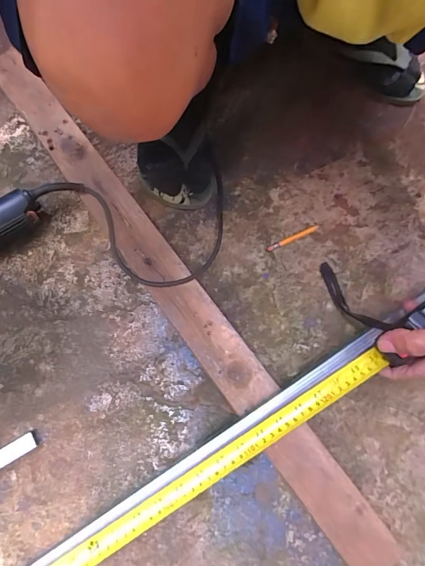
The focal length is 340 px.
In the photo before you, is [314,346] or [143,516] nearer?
[143,516]

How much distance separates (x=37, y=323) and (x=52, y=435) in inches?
5.61

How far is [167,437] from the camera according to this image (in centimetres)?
41.7

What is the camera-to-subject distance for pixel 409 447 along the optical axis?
1.476 feet

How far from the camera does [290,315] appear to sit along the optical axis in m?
0.476

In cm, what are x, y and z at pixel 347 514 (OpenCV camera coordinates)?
(14.4, 25.2, 40.0)

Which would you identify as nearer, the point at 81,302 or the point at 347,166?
the point at 81,302

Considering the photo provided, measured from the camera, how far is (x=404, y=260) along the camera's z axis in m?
0.517

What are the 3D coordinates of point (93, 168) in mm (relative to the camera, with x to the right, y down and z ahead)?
(-182, -174, 490)

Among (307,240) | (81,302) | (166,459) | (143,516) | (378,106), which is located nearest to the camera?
(143,516)

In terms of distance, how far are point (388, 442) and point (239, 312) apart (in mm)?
235

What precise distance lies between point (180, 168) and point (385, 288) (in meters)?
0.329

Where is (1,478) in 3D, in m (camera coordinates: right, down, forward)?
(-0.253, 0.233, 0.382)

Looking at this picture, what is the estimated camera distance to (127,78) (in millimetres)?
159

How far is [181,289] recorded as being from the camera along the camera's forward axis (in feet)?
1.494

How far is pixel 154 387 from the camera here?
432 mm

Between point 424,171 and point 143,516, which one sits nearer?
point 143,516

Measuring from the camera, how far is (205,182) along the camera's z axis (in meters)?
0.493

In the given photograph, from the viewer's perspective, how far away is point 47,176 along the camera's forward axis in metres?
0.498

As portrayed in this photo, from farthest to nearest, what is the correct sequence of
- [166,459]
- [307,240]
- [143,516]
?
[307,240], [166,459], [143,516]

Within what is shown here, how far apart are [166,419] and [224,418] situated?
0.235ft

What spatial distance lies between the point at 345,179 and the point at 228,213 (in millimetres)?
190

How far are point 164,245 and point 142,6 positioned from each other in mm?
339
